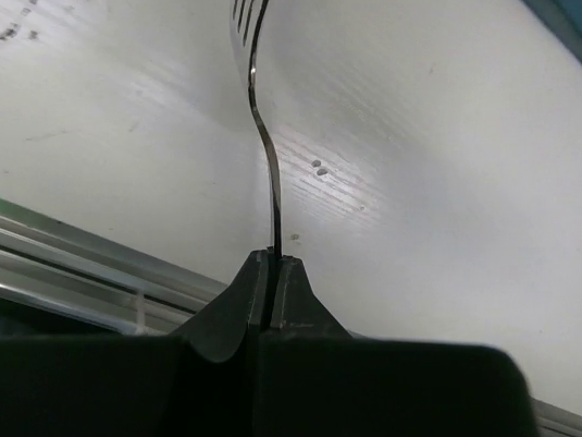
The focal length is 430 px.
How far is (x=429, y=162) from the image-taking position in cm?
19.3

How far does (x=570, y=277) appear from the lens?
0.259 m

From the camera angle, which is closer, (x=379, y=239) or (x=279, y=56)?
(x=279, y=56)

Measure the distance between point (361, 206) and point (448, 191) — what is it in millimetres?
43

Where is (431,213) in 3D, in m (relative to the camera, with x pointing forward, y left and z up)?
(0.212, -0.070, 0.003)

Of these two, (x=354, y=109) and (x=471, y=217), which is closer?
(x=354, y=109)

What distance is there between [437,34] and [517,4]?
2.9cm

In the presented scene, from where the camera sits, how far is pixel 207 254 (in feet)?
0.694

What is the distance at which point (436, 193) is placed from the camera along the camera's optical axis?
0.204 metres

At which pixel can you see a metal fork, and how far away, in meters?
(267, 147), 0.177 meters

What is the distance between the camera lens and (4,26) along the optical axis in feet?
0.451

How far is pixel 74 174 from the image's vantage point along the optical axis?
0.572 ft

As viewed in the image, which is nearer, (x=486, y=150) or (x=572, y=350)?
(x=486, y=150)

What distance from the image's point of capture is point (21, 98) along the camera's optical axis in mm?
153

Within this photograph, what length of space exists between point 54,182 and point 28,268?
0.211ft

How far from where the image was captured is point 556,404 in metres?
0.375

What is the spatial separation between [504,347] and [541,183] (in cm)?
14.5

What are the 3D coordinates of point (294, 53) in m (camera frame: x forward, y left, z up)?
(0.154, -0.001, 0.060)
